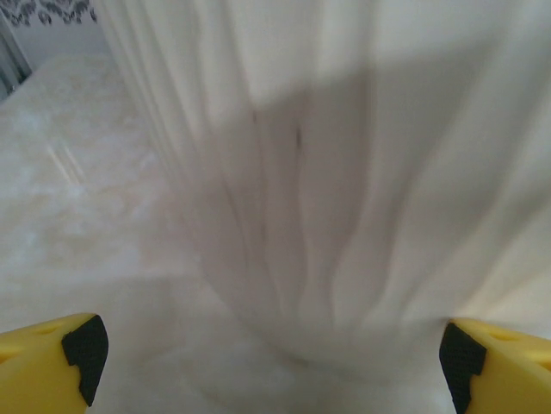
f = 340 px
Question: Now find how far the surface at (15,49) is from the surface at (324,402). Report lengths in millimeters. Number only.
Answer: 499

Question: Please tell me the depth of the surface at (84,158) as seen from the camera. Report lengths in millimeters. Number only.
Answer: 273

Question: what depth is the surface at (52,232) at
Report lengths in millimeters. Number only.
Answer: 219

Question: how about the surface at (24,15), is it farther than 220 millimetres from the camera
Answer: Yes.

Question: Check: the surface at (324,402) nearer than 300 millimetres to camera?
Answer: Yes.

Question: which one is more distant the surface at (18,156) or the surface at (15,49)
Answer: surface at (15,49)

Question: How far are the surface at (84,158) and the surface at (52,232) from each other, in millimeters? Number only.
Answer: 78

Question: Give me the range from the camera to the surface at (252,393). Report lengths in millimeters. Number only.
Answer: 150

